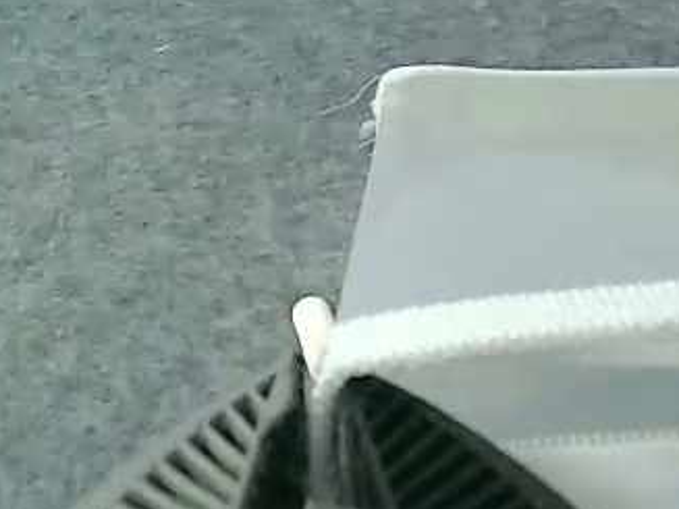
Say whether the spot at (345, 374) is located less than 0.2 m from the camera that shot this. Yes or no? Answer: yes
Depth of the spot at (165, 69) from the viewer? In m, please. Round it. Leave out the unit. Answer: 0.33
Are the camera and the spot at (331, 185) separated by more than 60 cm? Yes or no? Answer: no
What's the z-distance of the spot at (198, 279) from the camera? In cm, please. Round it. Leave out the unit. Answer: 27
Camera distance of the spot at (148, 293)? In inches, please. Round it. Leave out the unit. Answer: 11
